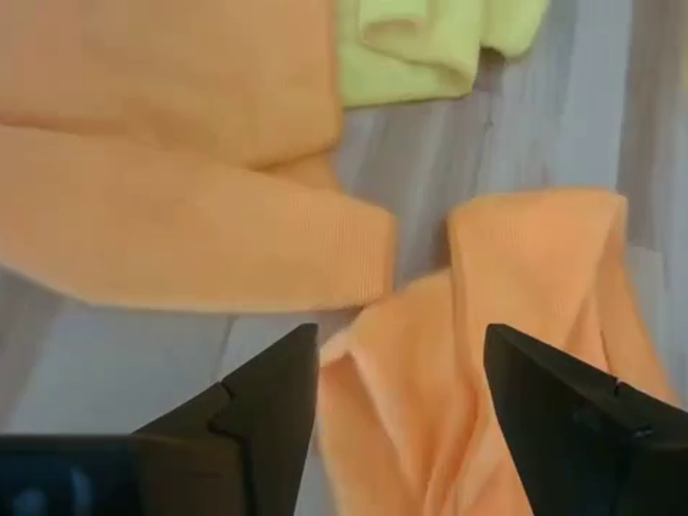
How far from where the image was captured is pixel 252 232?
0.259 metres

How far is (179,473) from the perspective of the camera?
42mm

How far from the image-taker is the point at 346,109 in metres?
0.313

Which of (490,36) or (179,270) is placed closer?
(179,270)

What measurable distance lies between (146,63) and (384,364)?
0.239 metres

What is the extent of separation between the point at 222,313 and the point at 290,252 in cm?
5.3

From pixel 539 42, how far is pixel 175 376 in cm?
34.3

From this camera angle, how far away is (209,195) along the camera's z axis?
0.262 metres

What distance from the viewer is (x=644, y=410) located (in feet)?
0.207

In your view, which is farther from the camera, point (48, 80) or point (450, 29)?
point (450, 29)

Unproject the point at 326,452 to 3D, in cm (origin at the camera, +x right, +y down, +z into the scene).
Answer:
(-0.9, 10.2, 24.5)

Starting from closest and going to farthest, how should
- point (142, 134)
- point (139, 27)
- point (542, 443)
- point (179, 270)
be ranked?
1. point (542, 443)
2. point (179, 270)
3. point (142, 134)
4. point (139, 27)

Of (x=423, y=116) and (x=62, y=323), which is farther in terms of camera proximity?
(x=423, y=116)

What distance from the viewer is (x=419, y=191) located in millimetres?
301

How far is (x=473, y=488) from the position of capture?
237mm

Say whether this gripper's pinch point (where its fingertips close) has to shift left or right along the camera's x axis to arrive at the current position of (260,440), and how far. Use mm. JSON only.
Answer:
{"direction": "left", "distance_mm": 25}

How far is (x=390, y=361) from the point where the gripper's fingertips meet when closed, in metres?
0.141

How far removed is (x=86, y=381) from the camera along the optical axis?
250 mm

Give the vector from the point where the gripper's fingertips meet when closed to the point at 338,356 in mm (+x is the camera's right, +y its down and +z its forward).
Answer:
(-16, 32, 136)

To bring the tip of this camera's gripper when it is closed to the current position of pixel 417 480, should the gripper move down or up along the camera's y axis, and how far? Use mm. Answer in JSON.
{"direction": "down", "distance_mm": 94}

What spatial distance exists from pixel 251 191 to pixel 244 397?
0.208m

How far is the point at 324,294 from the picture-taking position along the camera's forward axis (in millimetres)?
255

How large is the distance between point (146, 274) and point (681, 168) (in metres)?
0.365

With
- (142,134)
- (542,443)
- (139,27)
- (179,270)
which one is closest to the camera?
(542,443)

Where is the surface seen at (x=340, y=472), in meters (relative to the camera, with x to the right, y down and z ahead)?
(-0.002, 0.111, 0.240)

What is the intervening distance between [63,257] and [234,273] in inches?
3.54

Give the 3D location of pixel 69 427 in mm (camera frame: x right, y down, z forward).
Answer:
(-142, 88, 243)
